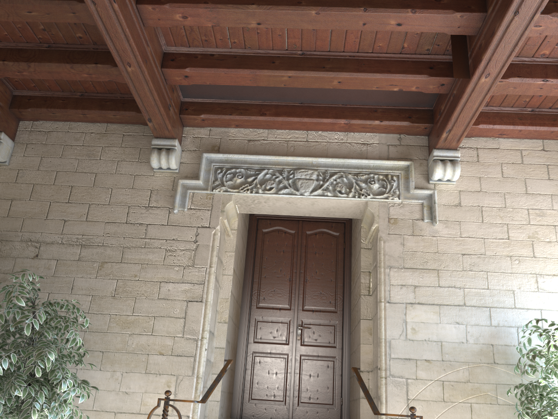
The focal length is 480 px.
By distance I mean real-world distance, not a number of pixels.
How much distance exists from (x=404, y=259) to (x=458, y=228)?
20.1 inches

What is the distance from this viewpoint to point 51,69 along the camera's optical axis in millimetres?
3566

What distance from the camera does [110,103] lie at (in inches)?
161

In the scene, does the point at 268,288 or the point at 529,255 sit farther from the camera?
the point at 268,288

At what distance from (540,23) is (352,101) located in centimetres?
146

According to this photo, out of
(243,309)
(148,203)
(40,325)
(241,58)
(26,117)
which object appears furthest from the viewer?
(243,309)

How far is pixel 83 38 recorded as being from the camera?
3495 millimetres

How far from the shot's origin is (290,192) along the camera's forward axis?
12.9 feet

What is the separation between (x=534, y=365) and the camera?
2.95 metres

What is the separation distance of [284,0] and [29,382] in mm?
2679

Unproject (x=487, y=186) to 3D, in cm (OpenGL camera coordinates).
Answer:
(169, 37, -391)

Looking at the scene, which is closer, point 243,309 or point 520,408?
point 520,408

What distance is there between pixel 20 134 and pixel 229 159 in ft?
6.13

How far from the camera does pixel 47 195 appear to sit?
4.02 m

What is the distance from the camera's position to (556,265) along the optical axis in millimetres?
3667

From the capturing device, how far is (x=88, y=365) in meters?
3.52

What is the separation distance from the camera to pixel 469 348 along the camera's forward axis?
11.4ft

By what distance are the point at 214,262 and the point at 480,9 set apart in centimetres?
248

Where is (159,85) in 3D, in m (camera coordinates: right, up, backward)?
(-0.87, 1.06, -3.50)

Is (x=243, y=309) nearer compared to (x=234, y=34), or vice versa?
(x=234, y=34)

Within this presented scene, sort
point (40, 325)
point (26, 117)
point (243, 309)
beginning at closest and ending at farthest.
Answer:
1. point (40, 325)
2. point (26, 117)
3. point (243, 309)

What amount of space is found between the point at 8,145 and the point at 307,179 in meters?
2.56

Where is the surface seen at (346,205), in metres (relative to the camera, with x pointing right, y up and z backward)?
(0.56, 0.22, -4.01)
